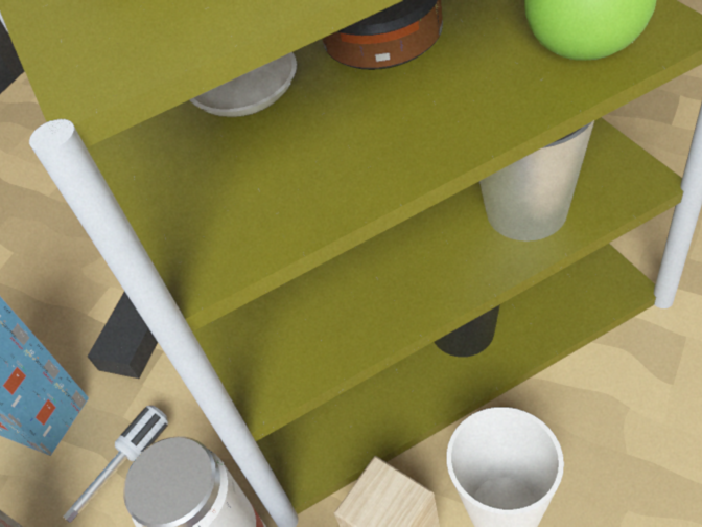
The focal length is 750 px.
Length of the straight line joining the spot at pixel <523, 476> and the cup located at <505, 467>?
1.5 centimetres
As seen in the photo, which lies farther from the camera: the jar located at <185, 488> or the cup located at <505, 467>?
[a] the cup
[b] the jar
a
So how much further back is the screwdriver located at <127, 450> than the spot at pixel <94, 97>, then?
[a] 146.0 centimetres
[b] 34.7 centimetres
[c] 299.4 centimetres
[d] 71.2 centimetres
b
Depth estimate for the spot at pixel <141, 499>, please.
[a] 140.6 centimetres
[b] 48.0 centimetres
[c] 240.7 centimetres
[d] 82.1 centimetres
b
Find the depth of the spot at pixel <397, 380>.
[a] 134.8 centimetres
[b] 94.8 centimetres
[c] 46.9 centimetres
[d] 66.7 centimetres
d
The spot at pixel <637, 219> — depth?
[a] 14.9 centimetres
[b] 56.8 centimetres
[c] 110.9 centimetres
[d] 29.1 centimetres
b
